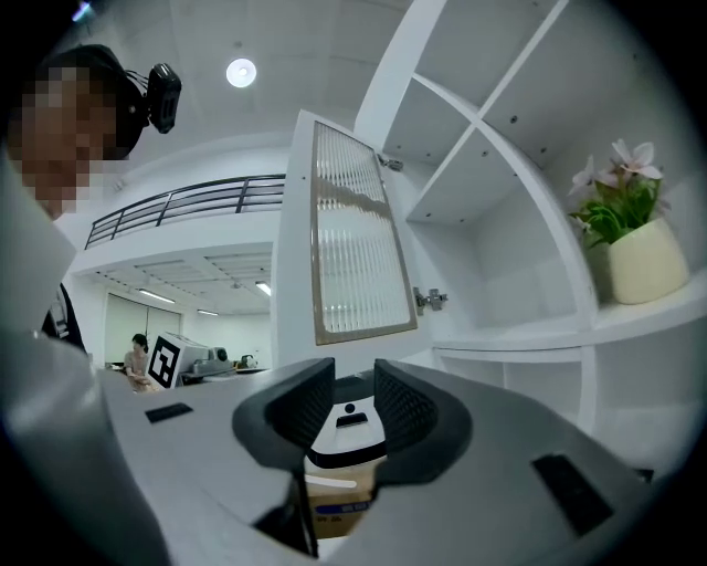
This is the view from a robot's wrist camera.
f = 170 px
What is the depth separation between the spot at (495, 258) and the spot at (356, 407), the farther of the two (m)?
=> 0.34 m
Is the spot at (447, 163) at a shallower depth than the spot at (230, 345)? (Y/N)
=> Y
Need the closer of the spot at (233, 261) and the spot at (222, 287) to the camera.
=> the spot at (233, 261)
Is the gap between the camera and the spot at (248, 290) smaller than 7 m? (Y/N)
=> Y
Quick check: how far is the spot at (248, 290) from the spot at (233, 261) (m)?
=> 1.26 m
